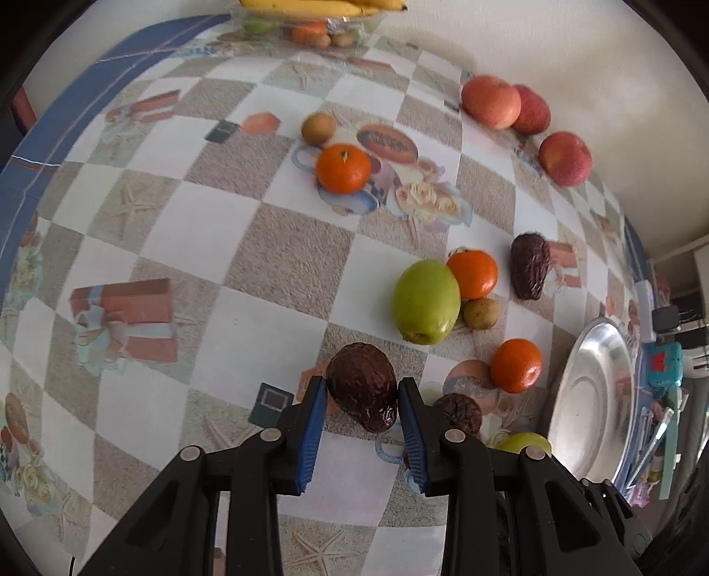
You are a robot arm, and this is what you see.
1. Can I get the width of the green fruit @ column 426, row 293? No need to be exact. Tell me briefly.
About 0.04 m.
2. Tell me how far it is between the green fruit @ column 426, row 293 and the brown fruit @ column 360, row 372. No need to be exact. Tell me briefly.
I get 0.06 m.
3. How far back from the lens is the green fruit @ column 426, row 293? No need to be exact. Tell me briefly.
Its depth is about 0.14 m.
